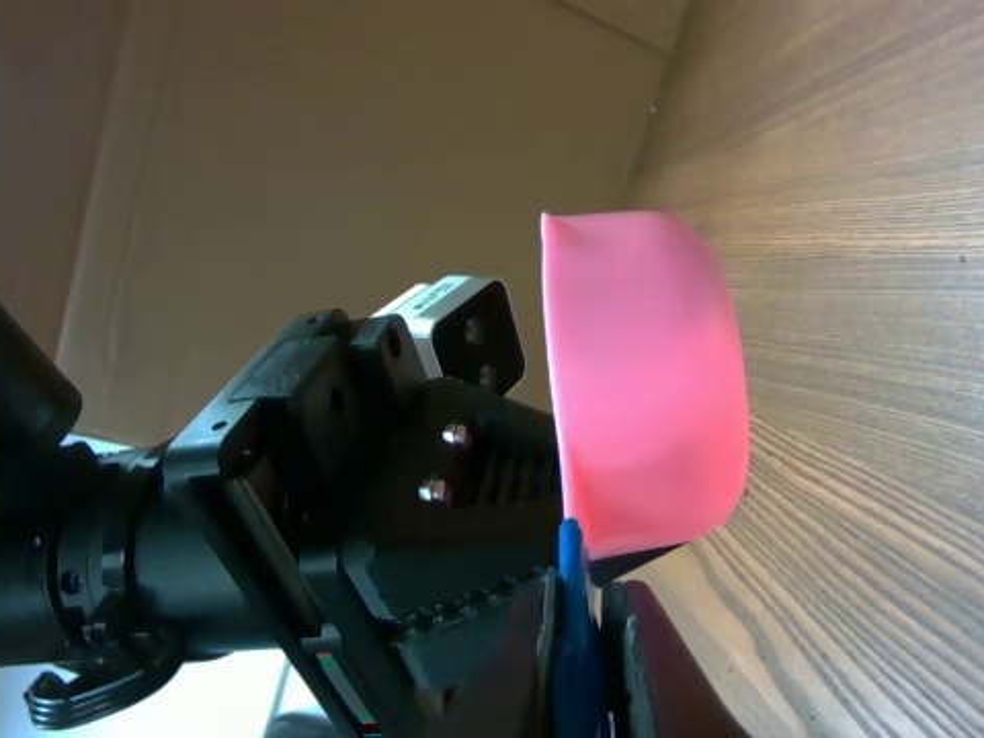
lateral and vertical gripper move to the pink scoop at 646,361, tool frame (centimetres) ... 1.0 to the right / 2.6 up
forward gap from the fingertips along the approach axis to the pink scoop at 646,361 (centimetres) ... 3.0
